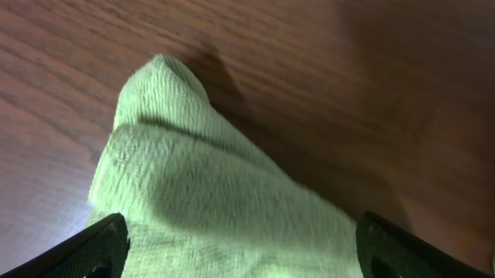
Right now, the cloth at (x=232, y=227) is 3.5 cm from the gripper tips.
